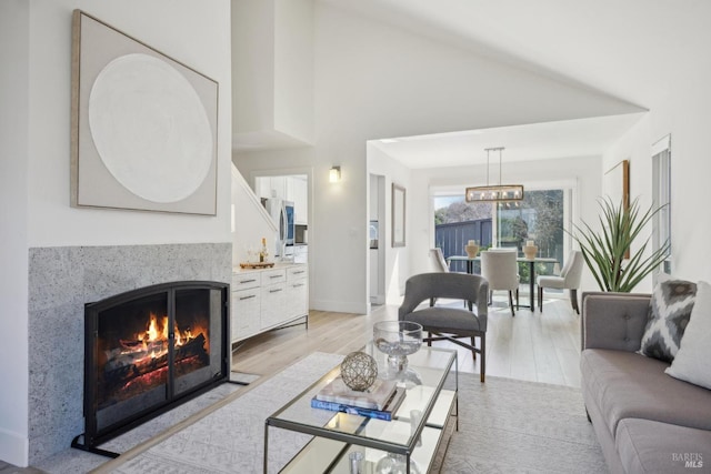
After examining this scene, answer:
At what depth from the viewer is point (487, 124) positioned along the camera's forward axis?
4.70 m

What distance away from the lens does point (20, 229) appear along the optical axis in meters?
1.91

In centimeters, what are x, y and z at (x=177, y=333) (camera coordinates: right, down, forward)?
(-117, 64, 264)

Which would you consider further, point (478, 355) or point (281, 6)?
point (281, 6)

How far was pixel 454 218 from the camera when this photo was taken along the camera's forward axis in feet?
25.5

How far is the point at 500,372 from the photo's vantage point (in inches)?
125

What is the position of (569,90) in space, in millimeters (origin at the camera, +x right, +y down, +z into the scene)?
(2306, -1582, 4328)

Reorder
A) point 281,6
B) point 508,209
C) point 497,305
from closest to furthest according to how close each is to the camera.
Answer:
point 281,6
point 497,305
point 508,209

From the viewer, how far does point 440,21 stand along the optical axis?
4.21 m

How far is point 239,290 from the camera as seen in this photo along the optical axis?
11.8 feet

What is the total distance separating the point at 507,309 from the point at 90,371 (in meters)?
5.09

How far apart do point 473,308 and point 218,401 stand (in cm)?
423

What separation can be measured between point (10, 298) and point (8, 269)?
0.14 metres

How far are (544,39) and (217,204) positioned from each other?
3165mm

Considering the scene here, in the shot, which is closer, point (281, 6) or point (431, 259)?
point (281, 6)

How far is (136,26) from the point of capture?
242 cm

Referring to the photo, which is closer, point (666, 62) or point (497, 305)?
point (666, 62)

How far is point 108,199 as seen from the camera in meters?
2.23

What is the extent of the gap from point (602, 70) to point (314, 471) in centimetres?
401

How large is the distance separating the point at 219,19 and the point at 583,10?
105 inches

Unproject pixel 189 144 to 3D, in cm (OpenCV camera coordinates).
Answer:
(-115, -64, 278)

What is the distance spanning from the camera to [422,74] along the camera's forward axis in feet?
16.3

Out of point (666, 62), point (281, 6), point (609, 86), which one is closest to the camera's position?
point (666, 62)
